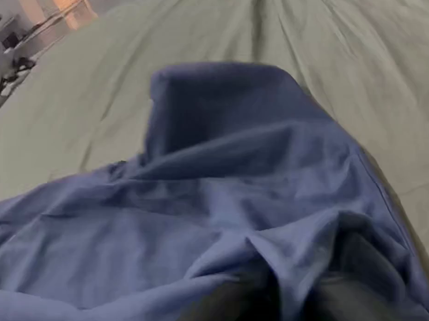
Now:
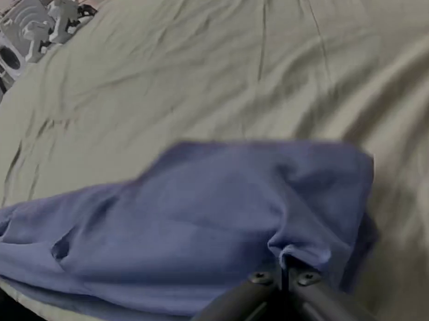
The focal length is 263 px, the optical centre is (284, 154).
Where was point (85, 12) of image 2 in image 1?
[21, 66]
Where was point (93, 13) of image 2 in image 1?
[30, 66]
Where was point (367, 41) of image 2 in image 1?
out of view
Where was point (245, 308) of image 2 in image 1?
on the gripper
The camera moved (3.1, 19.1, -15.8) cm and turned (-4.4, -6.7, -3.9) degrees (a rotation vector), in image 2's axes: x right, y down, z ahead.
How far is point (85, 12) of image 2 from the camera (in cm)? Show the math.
In image 1: (21, 66)
Lens distortion: too large to triangulate
Estimated depth ≈ 78.5 cm
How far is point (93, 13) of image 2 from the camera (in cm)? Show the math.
In image 1: (30, 66)
Lens distortion: too large to triangulate
Estimated depth ≈ 80.2 cm
